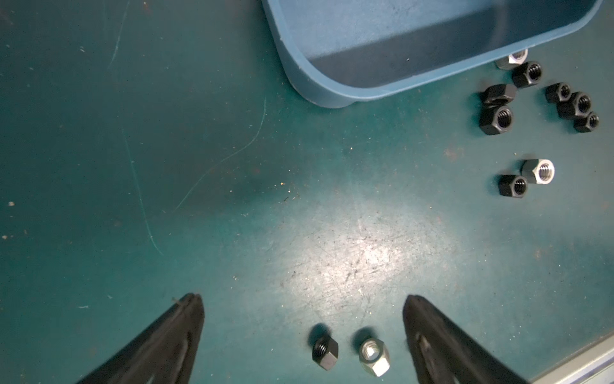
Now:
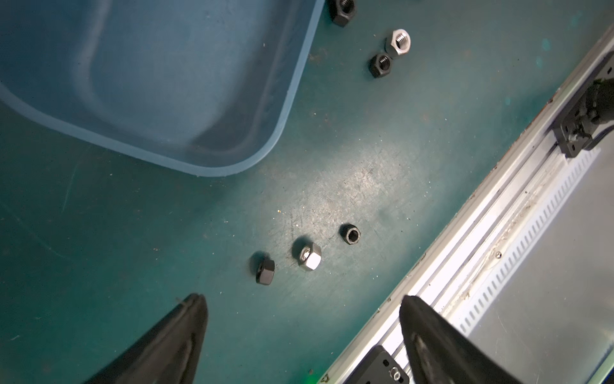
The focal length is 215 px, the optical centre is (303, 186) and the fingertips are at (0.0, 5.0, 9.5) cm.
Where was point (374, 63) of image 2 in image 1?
[509, 183]
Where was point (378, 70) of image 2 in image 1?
[510, 191]
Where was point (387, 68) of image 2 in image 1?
[522, 193]
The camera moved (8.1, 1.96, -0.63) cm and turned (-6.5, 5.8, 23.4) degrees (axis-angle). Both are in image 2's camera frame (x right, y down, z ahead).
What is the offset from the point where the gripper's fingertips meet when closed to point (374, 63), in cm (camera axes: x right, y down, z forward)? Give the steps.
Same point in image 1: (509, 183)
Lens distortion: small
With the camera's turn undone = (509, 183) rotated by (6.5, -5.8, -23.4) degrees = (455, 87)
Shift in x = 455 - 374 = 81 px
Pixels from centre = 455 - 303 = 152 px
Depth = (focal length * move right - pixels from centre * move ahead) / shift = (215 * 8.1 - 152 * (-0.63)) / 81 = (1741.5 - (-95.76)) / 81 = 1837.26 / 81 = 22.7 cm
Right of the camera ≈ 7.5 cm
Down from the camera ≈ -12.1 cm
From the fingertips = (right, down, depth) - fingertips = (7.5, -12.1, 22.7) - (0.0, 5.0, 9.5) = (7.5, -17.1, 13.2) cm
Would closing now pinch that exact spot? no
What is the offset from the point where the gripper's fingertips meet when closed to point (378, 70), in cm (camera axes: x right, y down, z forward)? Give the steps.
Same point in image 1: (510, 191)
Lens distortion: small
With the camera's turn undone = (510, 191) rotated by (6.5, -5.8, -23.4) degrees = (458, 94)
Shift in x = 458 - 378 = 80 px
Pixels from centre = 458 - 303 = 155 px
Depth = (focal length * move right - pixels from centre * move ahead) / shift = (215 * 8.1 - 155 * (-0.63)) / 80 = (1741.5 - (-97.65)) / 80 = 1839.15 / 80 = 23.0 cm
Right of the camera ≈ 8.0 cm
Down from the camera ≈ -11.6 cm
From the fingertips = (right, down, depth) - fingertips = (8.0, -11.6, 23.0) - (0.0, 5.0, 9.5) = (8.0, -16.6, 13.5) cm
Would closing now pinch that exact spot? no
